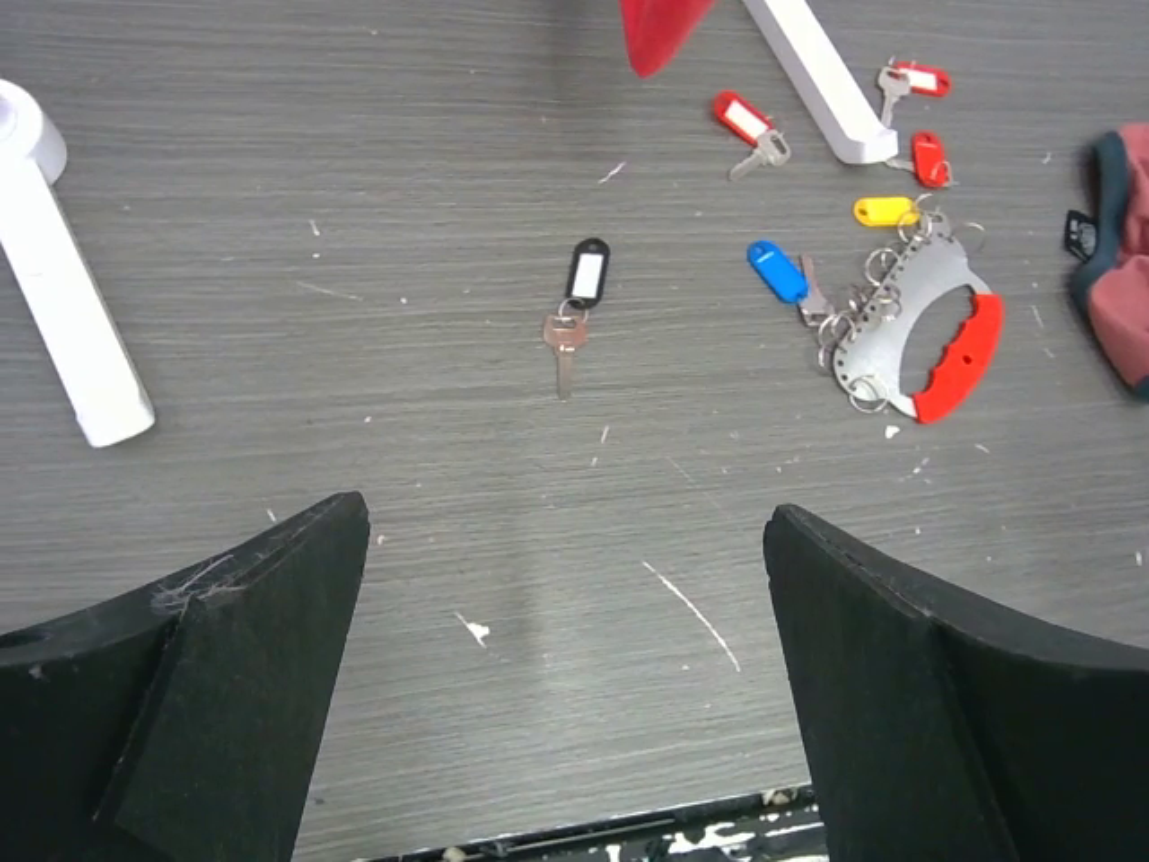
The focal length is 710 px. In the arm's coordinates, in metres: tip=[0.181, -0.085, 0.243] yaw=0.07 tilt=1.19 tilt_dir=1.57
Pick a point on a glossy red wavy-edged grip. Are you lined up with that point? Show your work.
Glossy red wavy-edged grip: at (963, 367)
Spot straight below the gripper: (489, 594)
Offset right in the image ≈ 0.299 m
Offset up in the image ≈ 0.149 m
Image right, in the arm's axes = (cos(yaw), sin(yaw)) = (cos(0.07), sin(0.07)) = (0.998, 0.070)
Image up, in the arm's axes = (-sin(yaw), cos(yaw)) = (-0.070, 0.998)
Move = offset right * image right + offset up * image up = 0.299 * (0.998, 0.070) + 0.149 * (-0.070, 0.998) = (0.288, 0.170) m
Target = tip + move = (0.181, -0.085) + (0.288, 0.170) = (0.469, 0.085) m
Length of the move = sqrt(0.288^2 + 0.170^2) = 0.334 m
Lined up (within 0.02 m)? 0.334 >= 0.02, so no
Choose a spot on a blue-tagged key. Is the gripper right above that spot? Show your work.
Blue-tagged key: at (772, 264)
Spot straight below the gripper: (489, 594)
Offset right in the image ≈ 0.170 m
Offset up in the image ≈ 0.208 m
Image right, in the arm's axes = (cos(yaw), sin(yaw)) = (cos(0.07), sin(0.07)) = (0.998, 0.070)
Image up, in the arm's axes = (-sin(yaw), cos(yaw)) = (-0.070, 0.998)
Move = offset right * image right + offset up * image up = 0.170 * (0.998, 0.070) + 0.208 * (-0.070, 0.998) = (0.155, 0.219) m
Target = tip + move = (0.181, -0.085) + (0.155, 0.219) = (0.336, 0.134) m
Length of the move = sqrt(0.155^2 + 0.219^2) = 0.268 m
Lined up (within 0.02 m)? 0.268 >= 0.02, so no
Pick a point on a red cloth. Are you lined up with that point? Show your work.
Red cloth: at (652, 40)
Spot straight below the gripper: (489, 594)
Offset right in the image ≈ 0.059 m
Offset up in the image ≈ 0.255 m
Image right, in the arm's axes = (cos(yaw), sin(yaw)) = (cos(0.07), sin(0.07)) = (0.998, 0.070)
Image up, in the arm's axes = (-sin(yaw), cos(yaw)) = (-0.070, 0.998)
Move = offset right * image right + offset up * image up = 0.059 * (0.998, 0.070) + 0.255 * (-0.070, 0.998) = (0.041, 0.259) m
Target = tip + move = (0.181, -0.085) + (0.041, 0.259) = (0.222, 0.174) m
Length of the move = sqrt(0.041^2 + 0.259^2) = 0.262 m
Lined up (within 0.02 m)? 0.262 >= 0.02, so no
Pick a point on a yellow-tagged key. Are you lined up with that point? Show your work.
Yellow-tagged key: at (871, 211)
Spot straight below the gripper: (489, 594)
Offset right in the image ≈ 0.245 m
Offset up in the image ≈ 0.258 m
Image right, in the arm's axes = (cos(yaw), sin(yaw)) = (cos(0.07), sin(0.07)) = (0.998, 0.070)
Image up, in the arm's axes = (-sin(yaw), cos(yaw)) = (-0.070, 0.998)
Move = offset right * image right + offset up * image up = 0.245 * (0.998, 0.070) + 0.258 * (-0.070, 0.998) = (0.226, 0.275) m
Target = tip + move = (0.181, -0.085) + (0.226, 0.275) = (0.407, 0.190) m
Length of the move = sqrt(0.226^2 + 0.275^2) = 0.356 m
Lined up (within 0.02 m)? 0.356 >= 0.02, so no
